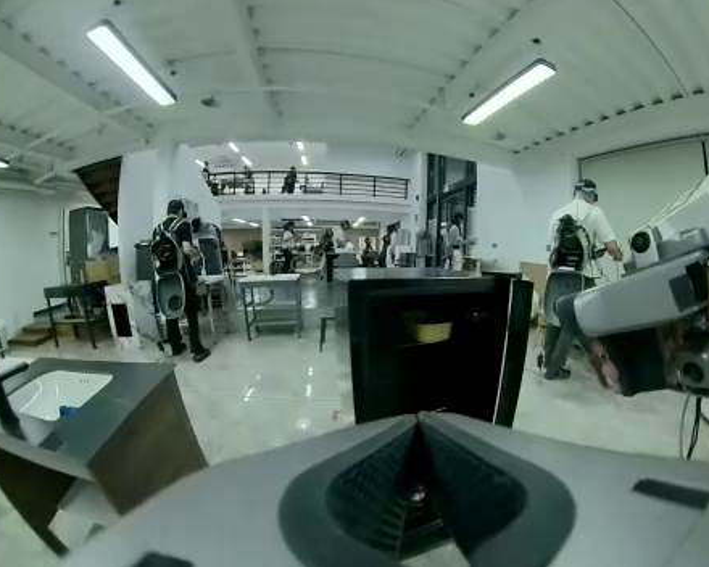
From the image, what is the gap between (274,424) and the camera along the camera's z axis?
1.533m

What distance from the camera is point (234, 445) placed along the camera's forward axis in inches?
51.86

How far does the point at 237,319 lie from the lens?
3.606m

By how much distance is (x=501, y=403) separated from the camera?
0.524 m

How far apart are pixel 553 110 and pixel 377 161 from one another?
12.349 feet

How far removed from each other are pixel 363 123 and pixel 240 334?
132.96 inches

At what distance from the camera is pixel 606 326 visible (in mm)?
71

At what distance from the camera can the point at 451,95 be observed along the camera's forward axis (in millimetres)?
2186

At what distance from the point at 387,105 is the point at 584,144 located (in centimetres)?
265.2

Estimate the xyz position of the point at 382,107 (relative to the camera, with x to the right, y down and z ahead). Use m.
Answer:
(0.248, -2.203, 2.680)

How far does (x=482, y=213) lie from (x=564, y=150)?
1941mm

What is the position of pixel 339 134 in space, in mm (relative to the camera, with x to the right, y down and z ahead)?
(-295, -2116, 3255)

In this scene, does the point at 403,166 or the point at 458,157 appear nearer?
the point at 458,157

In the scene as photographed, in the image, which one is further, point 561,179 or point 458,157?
point 458,157

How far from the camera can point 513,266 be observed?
11.551ft

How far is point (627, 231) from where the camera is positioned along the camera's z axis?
5.694 feet

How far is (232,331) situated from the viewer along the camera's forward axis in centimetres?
348.2

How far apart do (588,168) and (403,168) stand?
378.7 cm

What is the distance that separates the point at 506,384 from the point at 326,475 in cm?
63.1

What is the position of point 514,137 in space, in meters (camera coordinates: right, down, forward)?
(2.275, -2.273, 2.829)

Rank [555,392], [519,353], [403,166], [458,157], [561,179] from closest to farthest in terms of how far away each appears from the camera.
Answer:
[519,353]
[555,392]
[561,179]
[458,157]
[403,166]

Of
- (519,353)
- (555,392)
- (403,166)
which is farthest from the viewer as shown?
(403,166)

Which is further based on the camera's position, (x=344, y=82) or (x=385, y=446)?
(x=344, y=82)
